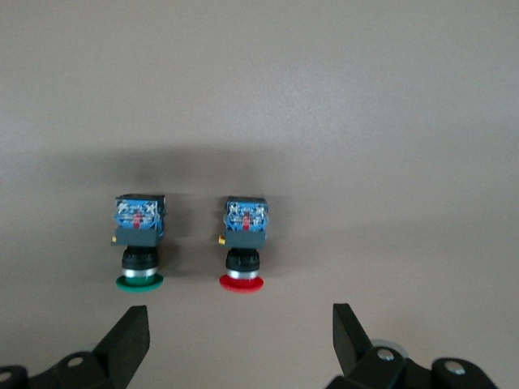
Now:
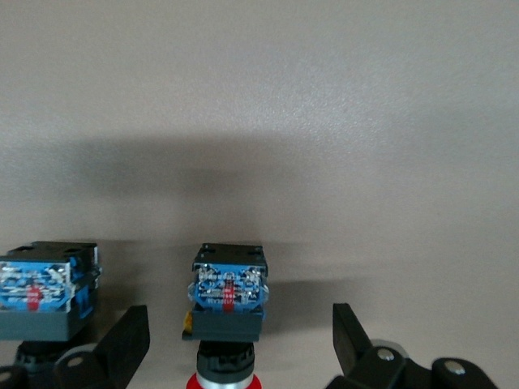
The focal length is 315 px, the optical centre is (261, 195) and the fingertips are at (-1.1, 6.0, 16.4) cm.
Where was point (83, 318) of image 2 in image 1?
[160, 236]
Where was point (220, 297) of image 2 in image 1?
[241, 222]
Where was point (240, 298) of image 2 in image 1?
[253, 222]
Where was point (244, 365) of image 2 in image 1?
[254, 263]
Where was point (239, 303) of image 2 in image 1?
[252, 225]
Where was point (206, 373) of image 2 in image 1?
[231, 265]
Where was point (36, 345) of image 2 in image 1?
[135, 248]
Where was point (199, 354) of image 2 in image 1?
[227, 256]
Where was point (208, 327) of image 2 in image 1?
[234, 239]
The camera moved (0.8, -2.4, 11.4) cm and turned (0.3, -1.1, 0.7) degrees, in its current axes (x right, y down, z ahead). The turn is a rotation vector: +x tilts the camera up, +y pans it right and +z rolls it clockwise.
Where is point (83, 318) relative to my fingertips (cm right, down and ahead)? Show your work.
In image 1: (160, 236)
Lens distortion: small
With the camera's turn undone = (160, 236) rotated by (-0.3, 1.1, -0.7) degrees = (167, 239)
Parallax in x = 167 - 83 = 84 px
Pixels from centre = 167 - 261 = -94 px
Depth = (focal length * move right - pixels from centre * move ahead) / parallax = (315 * 0.8 - (-94) * 11.4) / 84 = (252 - (-1071.6)) / 84 = 1323.6 / 84 = 15.8 cm
Right of the camera = (x - centre x) * depth / focal length = (83 - 261) * 15.8 / 315 = -8.9 cm
Down from the camera = (y - centre y) * depth / focal length = (318 - 195) * 15.8 / 315 = 6.2 cm
Offset = (right, down, depth) - fingertips = (-8.9, 6.2, 15.8) - (-1.1, 6.0, 16.4) = (-7.8, 0.2, -0.6) cm
Would the fingertips close on that exact spot? no
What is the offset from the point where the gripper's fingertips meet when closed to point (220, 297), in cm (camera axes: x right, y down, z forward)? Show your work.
In image 1: (241, 222)
Lens distortion: small
With the camera's turn undone = (241, 222) rotated by (-0.3, 1.1, -0.7) degrees = (247, 224)
Parallax in y = 224 - 297 = -73 px
Pixels from centre = 224 - 195 = 29 px
Depth = (focal length * move down - pixels from centre * move ahead) / parallax = (315 * (-2.4) - 29 * 11.4) / (-73) = (-756 - 330.6) / (-73) = -1086.6 / (-73) = 14.9 cm
Right of the camera = (x - centre x) * depth / focal length = (220 - 261) * 14.9 / 315 = -1.9 cm
Down from the camera = (y - centre y) * depth / focal length = (297 - 195) * 14.9 / 315 = 4.8 cm
Offset = (right, down, depth) - fingertips = (-1.9, 4.8, 14.9) - (-1.1, 6.0, 16.4) = (-0.8, -1.2, -1.5) cm
Would the fingertips close on that exact spot? maybe
